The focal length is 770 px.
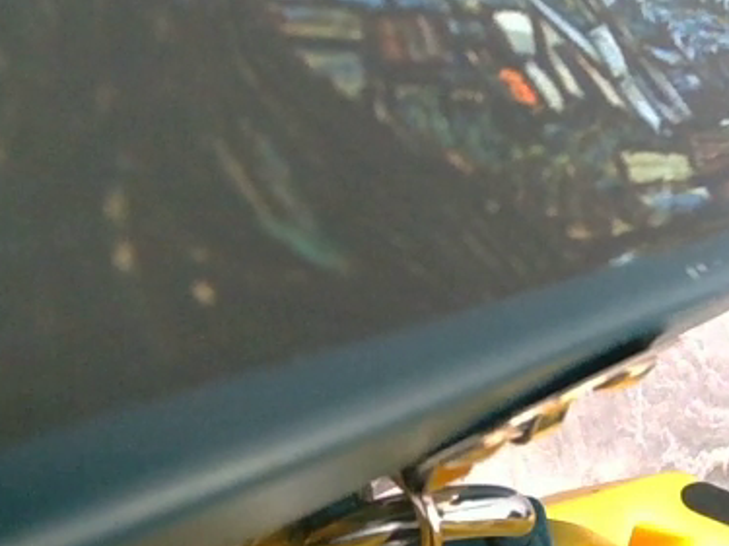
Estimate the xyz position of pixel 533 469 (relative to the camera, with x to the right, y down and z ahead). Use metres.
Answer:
(0.062, 0.072, 0.276)

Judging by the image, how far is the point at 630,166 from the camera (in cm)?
6.8

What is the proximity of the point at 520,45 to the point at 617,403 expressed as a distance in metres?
0.276

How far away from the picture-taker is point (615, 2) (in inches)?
3.15

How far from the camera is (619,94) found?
2.86 inches

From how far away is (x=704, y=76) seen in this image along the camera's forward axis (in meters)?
0.082

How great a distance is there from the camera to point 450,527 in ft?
0.243

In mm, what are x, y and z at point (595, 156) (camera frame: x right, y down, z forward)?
(21, -10, 67)

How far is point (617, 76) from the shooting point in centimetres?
7.4

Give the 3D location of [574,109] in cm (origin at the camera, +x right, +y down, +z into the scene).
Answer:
(1.9, -1.5, 6.9)

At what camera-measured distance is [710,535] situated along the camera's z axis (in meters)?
0.117

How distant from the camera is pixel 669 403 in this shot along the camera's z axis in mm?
354

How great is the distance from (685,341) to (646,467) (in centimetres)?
6.6

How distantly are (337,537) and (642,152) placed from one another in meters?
0.047

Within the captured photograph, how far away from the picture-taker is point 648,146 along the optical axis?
7.1 cm
